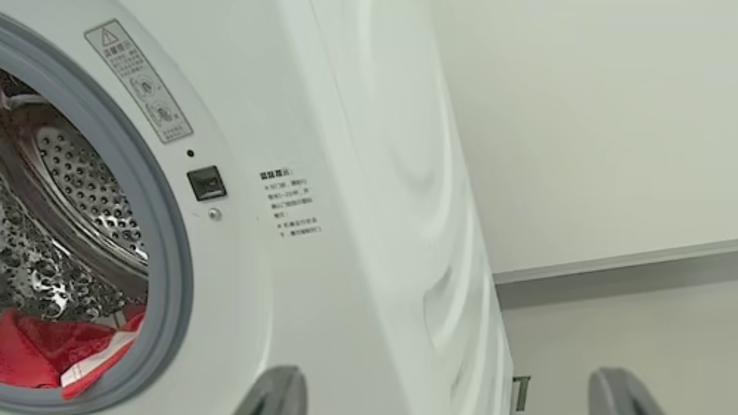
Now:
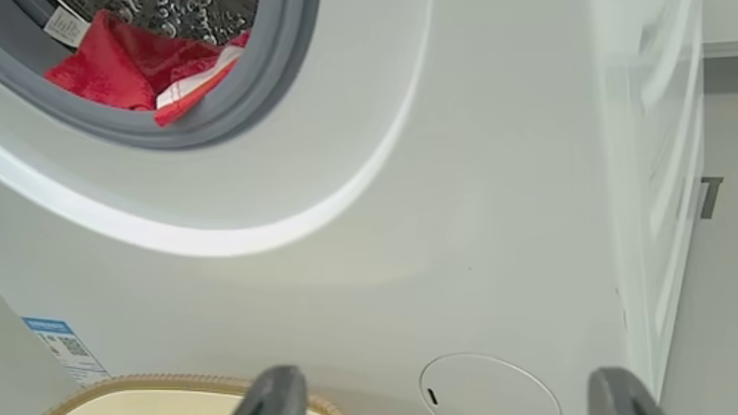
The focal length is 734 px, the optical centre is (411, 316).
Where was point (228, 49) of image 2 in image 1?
[118, 334]
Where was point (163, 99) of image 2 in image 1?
[66, 378]
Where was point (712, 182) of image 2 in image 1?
[521, 380]
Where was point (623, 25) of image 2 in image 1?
[406, 304]
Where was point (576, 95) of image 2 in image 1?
[377, 356]
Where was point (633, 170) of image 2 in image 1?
[433, 396]
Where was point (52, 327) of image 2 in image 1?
out of view
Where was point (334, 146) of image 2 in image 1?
[208, 402]
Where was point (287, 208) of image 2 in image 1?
out of view
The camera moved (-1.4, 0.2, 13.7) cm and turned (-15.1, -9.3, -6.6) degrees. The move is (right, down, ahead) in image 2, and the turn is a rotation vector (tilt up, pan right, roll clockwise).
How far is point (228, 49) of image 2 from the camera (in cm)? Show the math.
Same point in image 1: (118, 334)
Lens distortion: small
Corrected for the turn = (118, 334) rotated by (15.1, 9.3, 6.6) degrees = (253, 114)
Disparity in y = 114 - 49 = 65 px
Pixels from centre = 114 - 316 = -202 px
Depth = (focal length × move down - pixels from centre × move ahead) / disparity = (734 × 0.2 - (-202) × 13.7) / 65 = (146.8 - (-2767.4)) / 65 = 2914.2 / 65 = 44.8 cm
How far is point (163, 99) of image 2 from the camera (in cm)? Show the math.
Same point in image 1: (66, 378)
Lens distortion: small
Corrected for the turn = (66, 378) rotated by (15.1, 9.3, 6.6) degrees = (204, 153)
Disparity in y = 153 - 99 = 54 px
Pixels from centre = 153 - 316 = -163 px
Depth = (focal length × move down - pixels from centre × move ahead) / disparity = (734 × 0.2 - (-163) × 13.7) / 54 = (146.8 - (-2233.1)) / 54 = 2379.9 / 54 = 44.1 cm
